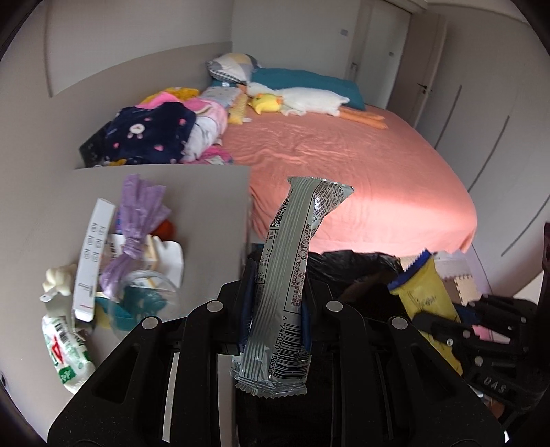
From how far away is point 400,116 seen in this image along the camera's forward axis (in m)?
2.35

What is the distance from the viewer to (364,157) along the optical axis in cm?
104.9

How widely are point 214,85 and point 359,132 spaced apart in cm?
125.3

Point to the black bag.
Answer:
(347,268)

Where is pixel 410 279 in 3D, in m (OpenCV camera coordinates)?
(0.098, 0.043, 0.127)

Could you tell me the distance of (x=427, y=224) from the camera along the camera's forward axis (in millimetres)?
926

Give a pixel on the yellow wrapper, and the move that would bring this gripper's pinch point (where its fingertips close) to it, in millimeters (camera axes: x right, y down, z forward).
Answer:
[422, 295], offset (107, 21, -12)

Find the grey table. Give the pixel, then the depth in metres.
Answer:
(202,206), 0.319 metres

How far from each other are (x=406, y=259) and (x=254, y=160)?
1.12 m

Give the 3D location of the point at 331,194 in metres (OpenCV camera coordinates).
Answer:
(0.034, -0.015, 0.125)

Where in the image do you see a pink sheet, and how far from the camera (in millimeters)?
[343,165], 971 millimeters

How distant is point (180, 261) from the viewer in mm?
242

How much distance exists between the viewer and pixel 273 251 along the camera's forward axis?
96 mm

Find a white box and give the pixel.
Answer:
(92, 258)

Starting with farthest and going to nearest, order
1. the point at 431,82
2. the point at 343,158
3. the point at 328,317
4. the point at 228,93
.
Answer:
the point at 431,82, the point at 228,93, the point at 343,158, the point at 328,317

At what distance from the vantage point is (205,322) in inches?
2.47

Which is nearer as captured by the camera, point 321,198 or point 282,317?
point 282,317

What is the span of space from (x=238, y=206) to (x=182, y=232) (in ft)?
0.32

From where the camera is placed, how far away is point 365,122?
138.4cm

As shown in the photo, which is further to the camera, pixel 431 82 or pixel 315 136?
pixel 431 82

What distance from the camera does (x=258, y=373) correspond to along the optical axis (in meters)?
0.07

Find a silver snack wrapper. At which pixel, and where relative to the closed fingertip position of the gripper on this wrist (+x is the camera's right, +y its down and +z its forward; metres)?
(292, 261), offset (0.008, -0.016, -0.039)

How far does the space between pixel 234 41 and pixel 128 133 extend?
2489 millimetres
